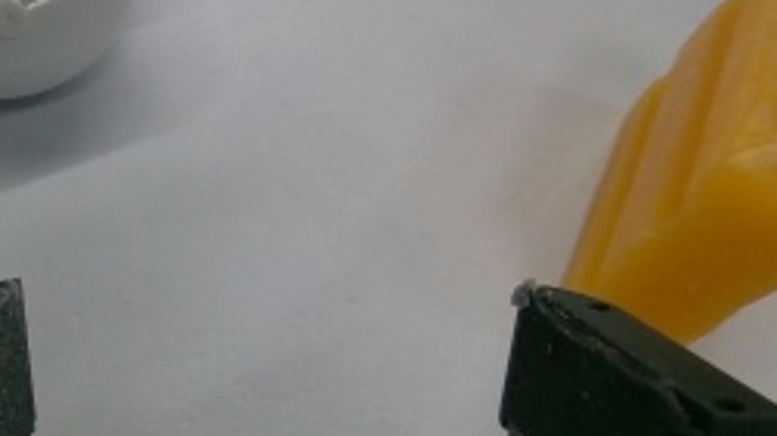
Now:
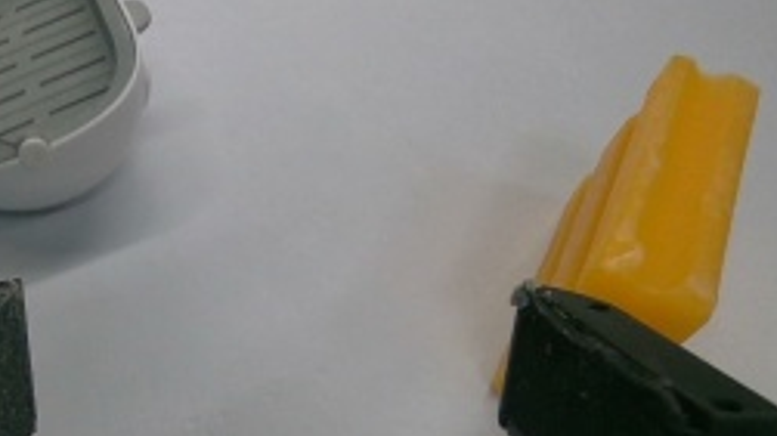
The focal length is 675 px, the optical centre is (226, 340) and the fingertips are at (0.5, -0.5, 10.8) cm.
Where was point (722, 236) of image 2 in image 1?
out of view
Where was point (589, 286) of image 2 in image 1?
[709, 189]
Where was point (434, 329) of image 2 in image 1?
[480, 254]
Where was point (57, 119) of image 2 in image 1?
out of view
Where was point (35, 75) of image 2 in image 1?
out of view
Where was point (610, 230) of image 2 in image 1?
[739, 119]
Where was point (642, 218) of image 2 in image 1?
out of view
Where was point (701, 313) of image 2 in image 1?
out of view
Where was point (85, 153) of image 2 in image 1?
[69, 24]
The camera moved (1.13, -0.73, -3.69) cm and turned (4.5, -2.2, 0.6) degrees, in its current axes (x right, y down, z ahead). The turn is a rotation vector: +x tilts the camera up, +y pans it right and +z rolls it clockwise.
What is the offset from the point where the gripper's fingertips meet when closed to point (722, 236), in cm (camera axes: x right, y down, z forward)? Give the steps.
Same point in image 1: out of view, so can't triangulate
Estimated depth ≈ 17.5 cm
Right of the camera = (x - centre x) × depth / focal length = (722 - 226) × 17.5 / 675 = 12.9 cm
Down from the camera = (y - centre y) × depth / focal length = (236 - 340) × 17.5 / 675 = -2.7 cm
Offset = (right, down, depth) - fingertips = (12.9, -2.7, 17.5) - (0.5, -0.5, 10.8) = (12.4, -2.2, 6.7) cm
If I closed now, would that point be between the fingertips? no
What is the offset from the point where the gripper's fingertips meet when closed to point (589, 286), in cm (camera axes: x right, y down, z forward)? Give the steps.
Same point in image 1: (709, 189)
Lens distortion: small
Without the rotation = (709, 189) rotated by (-4.5, 2.2, -0.6) degrees = (740, 235)
Parallax in x = 740 - 589 = 151 px
Pixels from centre = 740 - 226 = 514 px
Depth = (focal length × move right - pixels from centre × move ahead) / parallax = (675 × 1.13 - 514 × (-3.69)) / 151 = (762.75 - (-1896.66)) / 151 = 2659.41 / 151 = 17.6 cm
Right of the camera = (x - centre x) × depth / focal length = (589 - 226) × 17.6 / 675 = 9.5 cm
Down from the camera = (y - centre y) × depth / focal length = (286 - 340) × 17.6 / 675 = -1.4 cm
Offset = (right, down, depth) - fingertips = (9.5, -1.4, 17.6) - (0.5, -0.5, 10.8) = (9.0, -0.9, 6.8) cm
If I closed now, would that point be between the fingertips? no
